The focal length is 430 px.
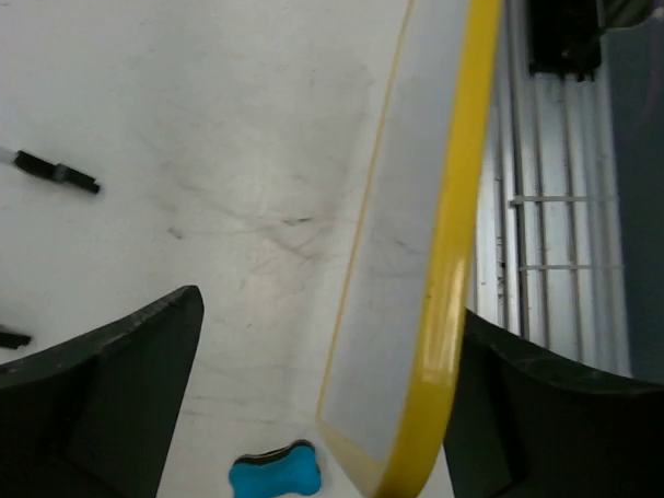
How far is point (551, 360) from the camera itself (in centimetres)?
8.6

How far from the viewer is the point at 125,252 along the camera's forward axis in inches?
15.16

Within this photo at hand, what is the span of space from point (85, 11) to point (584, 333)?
1.871 ft

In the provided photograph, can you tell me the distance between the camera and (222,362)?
0.374 meters

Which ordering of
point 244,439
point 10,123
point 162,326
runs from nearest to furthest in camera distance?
point 162,326 → point 244,439 → point 10,123

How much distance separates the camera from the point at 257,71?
416 millimetres

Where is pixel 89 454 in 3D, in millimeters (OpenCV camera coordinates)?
(-47, 40, 81)

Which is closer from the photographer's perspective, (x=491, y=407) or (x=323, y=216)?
(x=491, y=407)

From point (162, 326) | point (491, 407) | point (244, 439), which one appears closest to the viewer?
point (491, 407)

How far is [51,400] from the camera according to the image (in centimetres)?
7.0

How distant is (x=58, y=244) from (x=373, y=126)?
31.2 cm

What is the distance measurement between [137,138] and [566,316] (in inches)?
17.03

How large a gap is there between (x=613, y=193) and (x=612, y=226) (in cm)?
3.2

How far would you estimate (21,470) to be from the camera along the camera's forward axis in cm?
6.5

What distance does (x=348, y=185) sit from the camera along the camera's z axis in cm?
40.3

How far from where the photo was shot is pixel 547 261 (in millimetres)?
402

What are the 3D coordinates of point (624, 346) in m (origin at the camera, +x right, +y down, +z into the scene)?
(0.266, 0.089, 0.391)

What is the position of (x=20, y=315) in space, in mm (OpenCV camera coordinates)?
(-278, 59, 373)

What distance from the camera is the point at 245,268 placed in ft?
1.271

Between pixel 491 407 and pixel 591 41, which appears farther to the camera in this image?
pixel 591 41

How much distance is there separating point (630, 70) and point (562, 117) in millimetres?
89

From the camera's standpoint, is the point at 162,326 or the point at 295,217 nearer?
the point at 162,326

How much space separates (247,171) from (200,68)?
0.115 meters
